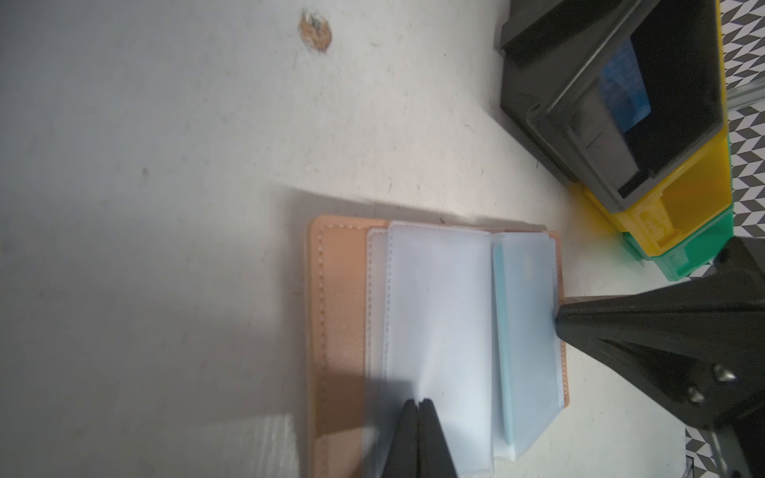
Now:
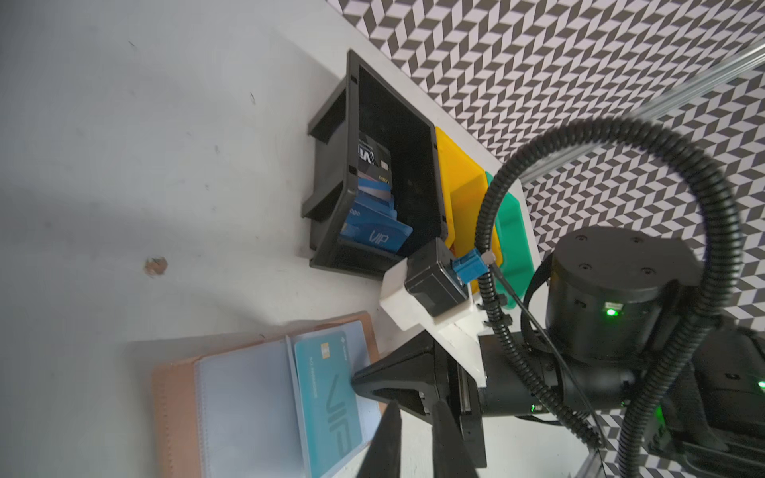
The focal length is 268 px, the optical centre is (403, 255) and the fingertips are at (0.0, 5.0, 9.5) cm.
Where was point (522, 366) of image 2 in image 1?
out of view
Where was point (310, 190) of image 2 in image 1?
[506, 11]
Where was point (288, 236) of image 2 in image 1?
[477, 73]
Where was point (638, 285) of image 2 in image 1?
out of view
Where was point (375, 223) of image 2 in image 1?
[616, 83]
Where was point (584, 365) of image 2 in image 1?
out of view
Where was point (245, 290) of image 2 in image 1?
[428, 138]
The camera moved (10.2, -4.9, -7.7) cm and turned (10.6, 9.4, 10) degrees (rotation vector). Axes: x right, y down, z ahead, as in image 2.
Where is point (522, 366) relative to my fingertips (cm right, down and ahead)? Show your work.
Match in image 1: out of view, so can't triangulate
Depth ≈ 18.0 cm
Right of the camera ≈ 8.0 cm
Down from the camera ≈ 7.0 cm
From the fingertips = (right, down, depth) - fingertips = (8.0, 7.0, 18.0) - (0.0, 5.0, 9.5) = (8.0, 2.0, 8.5) cm
Would closing now pinch that exact spot? no
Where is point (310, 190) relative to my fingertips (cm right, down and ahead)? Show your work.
Match in image 1: (506, 11)
Lens distortion: small
With the camera's turn undone = (506, 11) rotated by (-10.6, -9.4, -10) degrees = (416, 87)
Parallax in x = 416 - 310 = 106 px
Pixels from centre = 416 - 403 = 13 px
Depth = (focal length × move right - pixels from centre × move ahead) / parallax = (268 × 10.2 - 13 × (-7.7)) / 106 = (2733.6 - (-100.1)) / 106 = 2833.7 / 106 = 26.7 cm
Right of the camera ≈ -9.3 cm
Down from the camera ≈ -6.1 cm
From the fingertips = (right, down, depth) - fingertips = (-9.3, -6.1, 26.7) - (0.0, 5.0, 9.5) = (-9.3, -11.1, 17.2) cm
Would closing now pinch that exact spot? no
